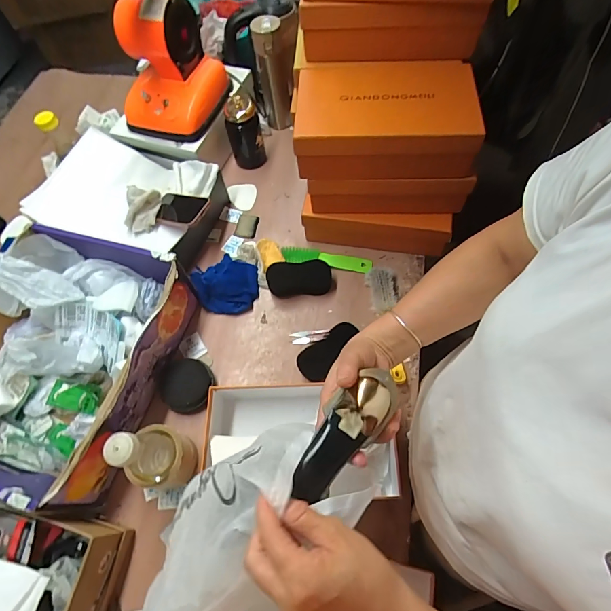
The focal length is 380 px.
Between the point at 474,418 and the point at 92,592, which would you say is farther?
the point at 92,592

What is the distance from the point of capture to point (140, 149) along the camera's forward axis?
0.844m

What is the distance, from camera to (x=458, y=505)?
36.4 centimetres

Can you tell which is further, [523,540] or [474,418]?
[474,418]

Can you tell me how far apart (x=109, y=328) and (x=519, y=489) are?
0.662 metres

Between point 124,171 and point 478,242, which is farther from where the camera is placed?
point 124,171

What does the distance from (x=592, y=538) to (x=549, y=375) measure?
0.309ft

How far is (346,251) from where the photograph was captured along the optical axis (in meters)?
0.812

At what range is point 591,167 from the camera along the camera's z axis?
257 mm

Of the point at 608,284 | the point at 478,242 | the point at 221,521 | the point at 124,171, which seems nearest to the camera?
the point at 608,284

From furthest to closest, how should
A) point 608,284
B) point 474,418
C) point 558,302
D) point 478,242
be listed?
point 478,242 > point 474,418 > point 558,302 > point 608,284

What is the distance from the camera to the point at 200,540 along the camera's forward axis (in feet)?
1.218

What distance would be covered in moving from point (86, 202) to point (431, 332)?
0.727 meters

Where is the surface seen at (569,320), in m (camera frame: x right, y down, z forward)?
(0.172, 0.010, 0.247)

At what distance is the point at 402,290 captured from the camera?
2.477 ft

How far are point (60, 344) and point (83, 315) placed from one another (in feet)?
0.207

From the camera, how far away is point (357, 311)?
742mm

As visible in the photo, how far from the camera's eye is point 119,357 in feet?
2.155

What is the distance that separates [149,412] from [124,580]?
0.813 ft

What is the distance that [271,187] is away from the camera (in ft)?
2.989

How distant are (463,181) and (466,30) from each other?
232 mm

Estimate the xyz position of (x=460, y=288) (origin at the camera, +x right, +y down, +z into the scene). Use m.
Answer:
(0.180, -0.020, 0.440)

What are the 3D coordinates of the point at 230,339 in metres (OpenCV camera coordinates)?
(-0.145, 0.066, 0.744)
